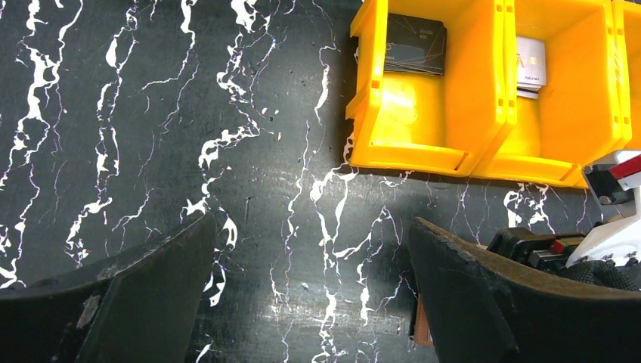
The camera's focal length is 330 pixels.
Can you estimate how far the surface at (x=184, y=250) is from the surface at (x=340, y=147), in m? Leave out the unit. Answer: 0.230
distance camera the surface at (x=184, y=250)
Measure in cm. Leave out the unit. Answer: 11.6
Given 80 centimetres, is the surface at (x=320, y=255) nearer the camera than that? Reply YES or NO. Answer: YES
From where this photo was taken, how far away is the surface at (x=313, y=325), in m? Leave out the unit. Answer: 0.301
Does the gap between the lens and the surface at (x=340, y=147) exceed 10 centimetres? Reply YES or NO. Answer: YES
